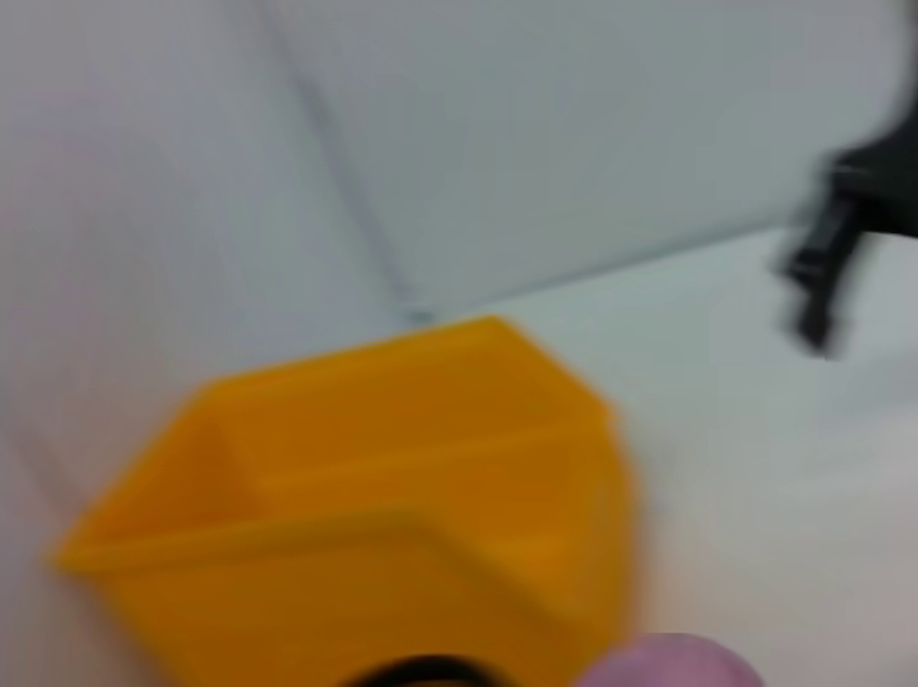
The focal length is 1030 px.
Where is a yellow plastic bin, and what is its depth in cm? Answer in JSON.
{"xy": [346, 516], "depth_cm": 37.5}
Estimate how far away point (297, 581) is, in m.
0.40
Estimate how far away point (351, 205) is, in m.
0.82
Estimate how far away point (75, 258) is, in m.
0.52
